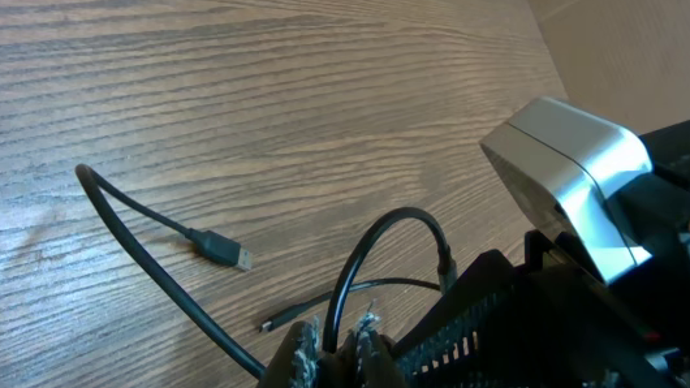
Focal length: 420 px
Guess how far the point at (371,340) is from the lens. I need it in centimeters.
About 8.3 cm from the camera.

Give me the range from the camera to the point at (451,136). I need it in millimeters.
Estimated at 488 mm.

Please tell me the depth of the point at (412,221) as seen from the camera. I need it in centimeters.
It's 39.7 cm away.

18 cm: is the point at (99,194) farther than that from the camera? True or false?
True.

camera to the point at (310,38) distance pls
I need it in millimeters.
Depth: 379 mm.

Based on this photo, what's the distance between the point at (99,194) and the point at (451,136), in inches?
Looks like 14.6 in.

